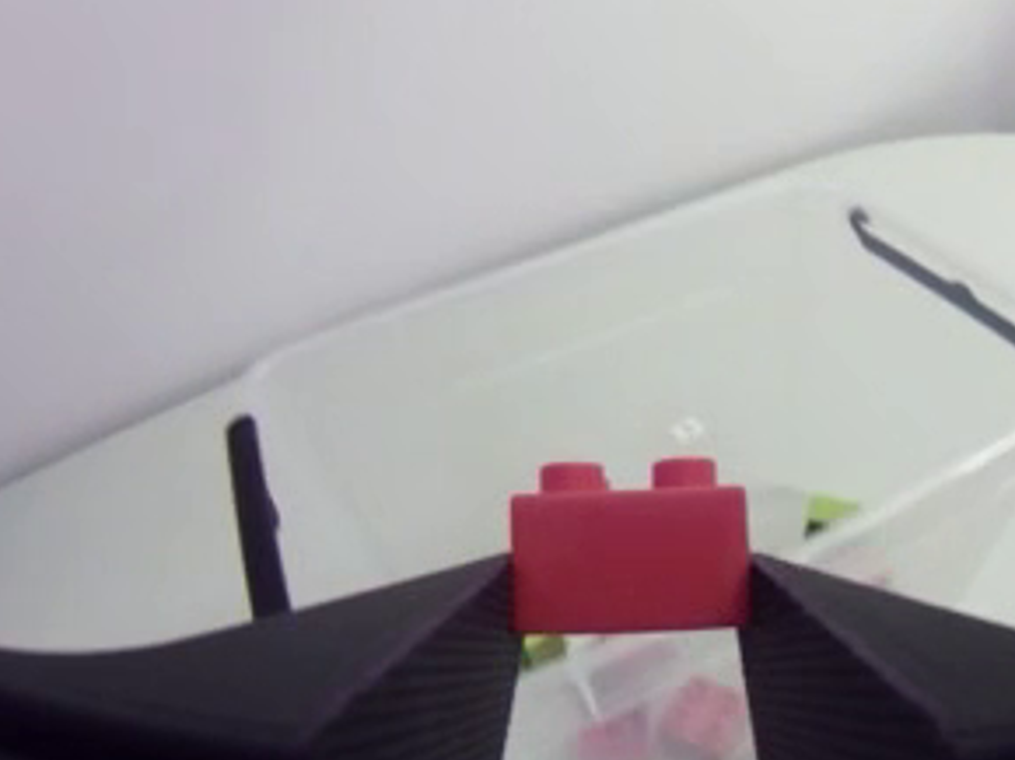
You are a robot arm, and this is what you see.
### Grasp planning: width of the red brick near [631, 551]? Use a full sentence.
Edge to edge, the red brick near [631, 551] spans 0.019 m.

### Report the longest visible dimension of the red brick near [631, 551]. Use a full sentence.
Physically, the red brick near [631, 551] is about 0.032 m in length.

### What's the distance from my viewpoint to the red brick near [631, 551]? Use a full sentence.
The range from the camera to the red brick near [631, 551] is 0.104 m.

